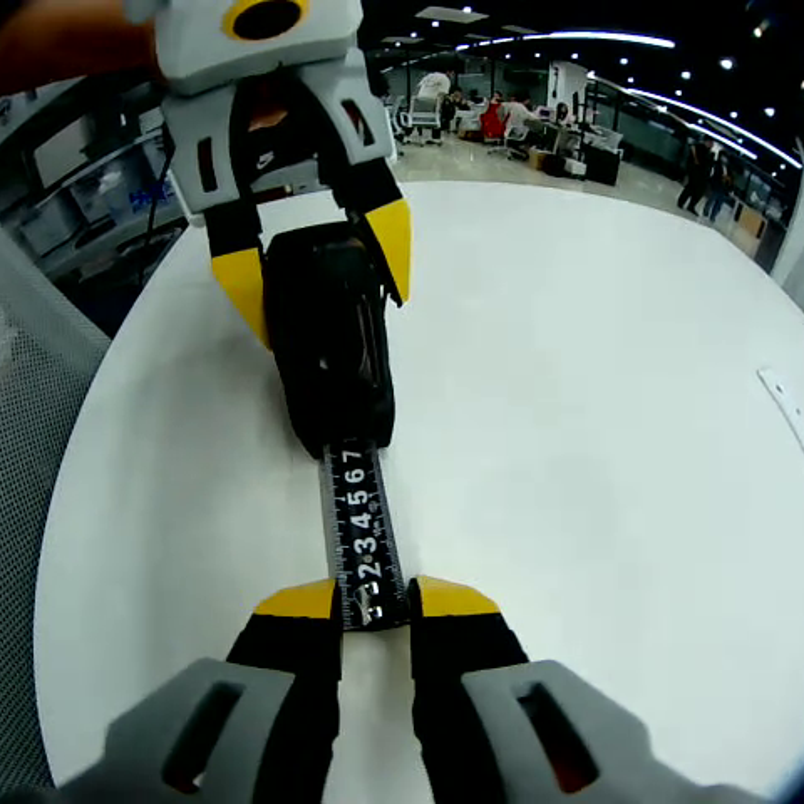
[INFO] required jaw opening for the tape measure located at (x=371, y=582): 2.2cm
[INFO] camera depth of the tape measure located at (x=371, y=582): 11.3cm
